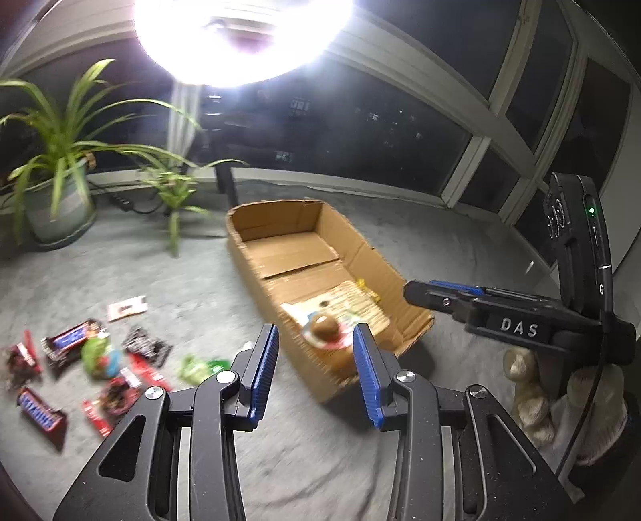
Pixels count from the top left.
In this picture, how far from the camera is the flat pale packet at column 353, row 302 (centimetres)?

The depth is 28.6 cm.

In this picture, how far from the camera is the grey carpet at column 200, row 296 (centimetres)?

The depth is 27.3 cm.

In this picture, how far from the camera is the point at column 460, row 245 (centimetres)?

The depth is 63.5 cm.

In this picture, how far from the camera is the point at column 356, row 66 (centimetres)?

The depth is 39.7 cm.

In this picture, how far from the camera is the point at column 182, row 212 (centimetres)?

The depth is 37.2 cm.

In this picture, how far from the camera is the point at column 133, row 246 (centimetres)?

The depth is 28.6 cm.

